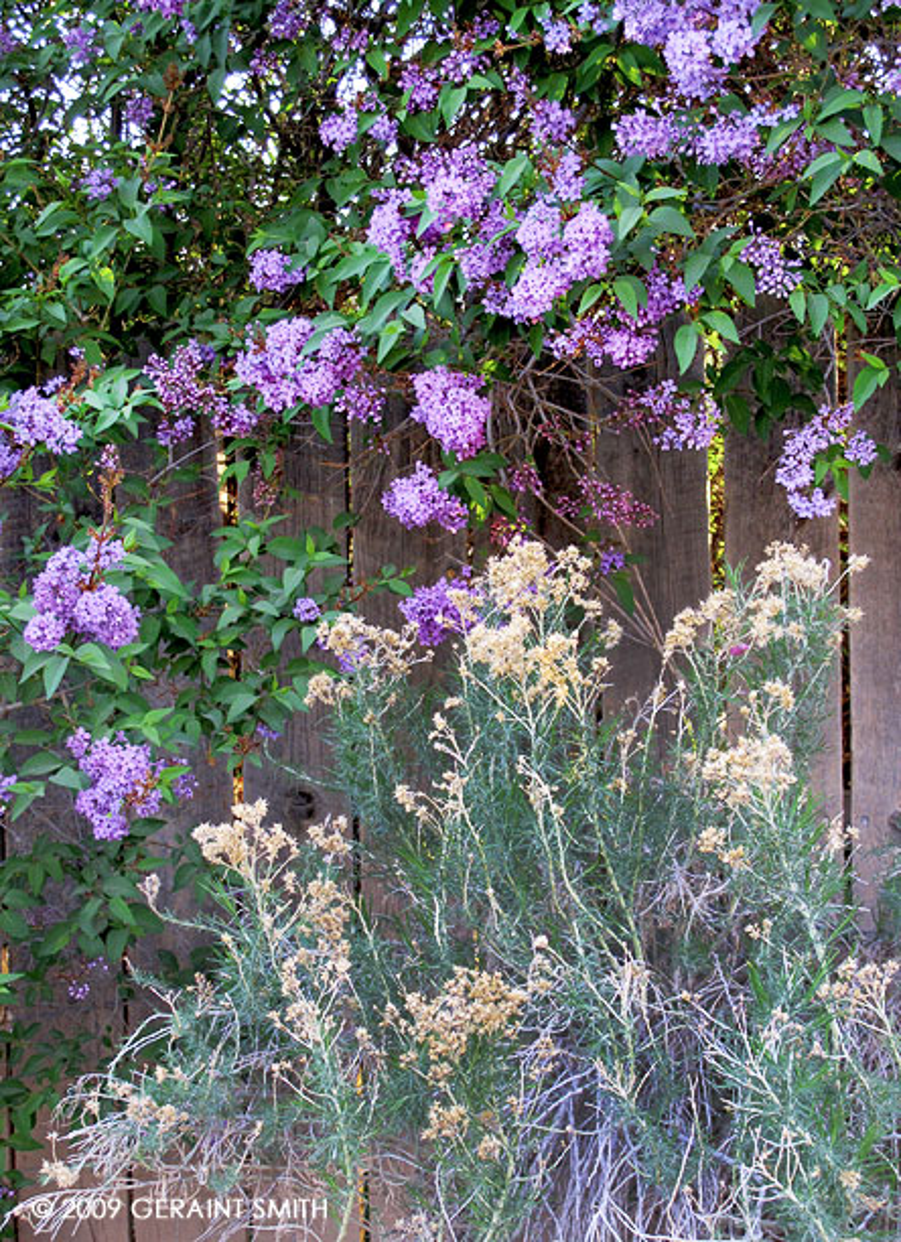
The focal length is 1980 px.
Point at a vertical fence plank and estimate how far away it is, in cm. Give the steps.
Location: (382, 607)
Opposite edges: (376, 1240), (394, 406)
Span in pixels = √((394 − 376)² + (1240 − 406)²) = 834 px
Actual span ≈ 104.3 cm
Depth = focal length × actual span / span in pixels = 1980 × 104.3 / 834 = 247.6 cm
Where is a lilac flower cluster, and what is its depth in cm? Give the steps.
Location: (697, 134)
Opposite edges: (617, 136), (786, 118)
Span in pixels = √((786 − 617)² + (136 − 118)²) = 170 px
Actual span ≈ 17.1 cm
Depth = focal length × actual span / span in pixels = 1980 × 17.1 / 170 = 199.2 cm
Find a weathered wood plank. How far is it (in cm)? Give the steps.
Location: (662, 540)
Opposite edges: (642, 699), (666, 329)
Span in pixels = √((666 − 642)² + (699 − 329)²) = 371 px
Actual span ≈ 45.8 cm
Depth = focal length × actual span / span in pixels = 1980 × 45.8 / 371 = 244.4 cm
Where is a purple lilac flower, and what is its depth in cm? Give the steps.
Location: (301, 368)
Opposite edges: (236, 370), (362, 360)
Span in pixels = √((362 − 236)² + (370 − 360)²) = 126 px
Actual span ≈ 14.2 cm
Depth = focal length × actual span / span in pixels = 1980 × 14.2 / 126 = 223.1 cm
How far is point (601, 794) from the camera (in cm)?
176.7
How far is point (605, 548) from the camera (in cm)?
240.3
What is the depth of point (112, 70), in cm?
230.4
